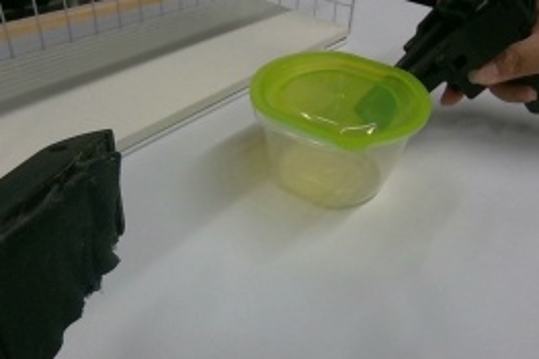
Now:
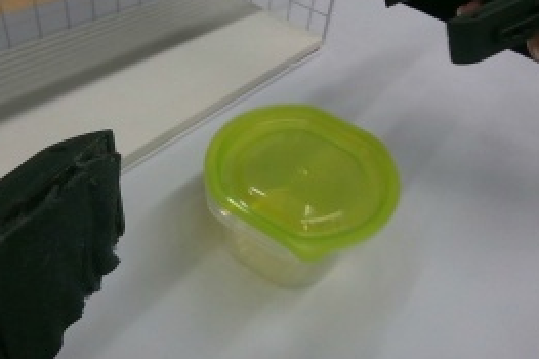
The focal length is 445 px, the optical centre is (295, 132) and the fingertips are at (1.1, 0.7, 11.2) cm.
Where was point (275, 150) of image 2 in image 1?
[312, 86]
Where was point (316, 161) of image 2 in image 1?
[351, 93]
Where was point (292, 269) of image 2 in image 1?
[338, 193]
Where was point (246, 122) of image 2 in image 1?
[283, 65]
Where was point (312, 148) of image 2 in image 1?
[346, 84]
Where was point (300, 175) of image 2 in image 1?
[337, 98]
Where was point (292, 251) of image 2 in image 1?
[337, 144]
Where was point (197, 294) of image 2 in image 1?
[245, 217]
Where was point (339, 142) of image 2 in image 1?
[370, 77]
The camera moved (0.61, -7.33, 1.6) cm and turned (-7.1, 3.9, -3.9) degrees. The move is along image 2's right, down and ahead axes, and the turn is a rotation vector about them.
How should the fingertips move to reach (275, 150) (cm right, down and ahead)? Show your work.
In image 1: (312, 86)
Lens distortion: small
Corrected for the turn = (312, 86) rotated by (7.1, -3.9, 3.9) degrees = (287, 30)
Disparity in y = 30 - 150 = -120 px
Pixels from centre = 30 - 132 = -102 px
Depth = (focal length * move down - pixels from centre * move ahead) / disparity = (445 * (-7.33) - (-102) * 1.6) / (-120) = (-3261.85 - (-163.2)) / (-120) = -3098.65 / (-120) = 25.8 cm
Right of the camera = (x - centre x) * depth / focal length = (275 - 295) * 25.8 / 445 = -1.2 cm
Down from the camera = (y - centre y) * depth / focal length = (150 - 132) * 25.8 / 445 = 1.0 cm
Offset = (right, down, depth) - fingertips = (-1.2, 1.0, 25.8) - (1.1, 0.7, 11.2) = (-2.3, 0.3, 14.6) cm
Is that point where the fingertips would close? no
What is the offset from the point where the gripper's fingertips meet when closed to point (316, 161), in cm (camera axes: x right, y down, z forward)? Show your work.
In image 1: (351, 93)
Lens distortion: small
Corrected for the turn = (351, 93) rotated by (7.1, -3.9, 3.9) degrees = (326, 40)
Disparity in y = 40 - 161 = -121 px
Pixels from centre = 40 - 132 = -92 px
Depth = (focal length * move down - pixels from centre * move ahead) / disparity = (445 * (-7.33) - (-92) * 1.6) / (-121) = (-3261.85 - (-147.2)) / (-121) = -3114.65 / (-121) = 25.7 cm
Right of the camera = (x - centre x) * depth / focal length = (316 - 295) * 25.7 / 445 = 1.2 cm
Down from the camera = (y - centre y) * depth / focal length = (161 - 132) * 25.7 / 445 = 1.7 cm
Offset = (right, down, depth) - fingertips = (1.2, 1.7, 25.7) - (1.1, 0.7, 11.2) = (0.1, 1.0, 14.5) cm
Is that point where the fingertips would close? no
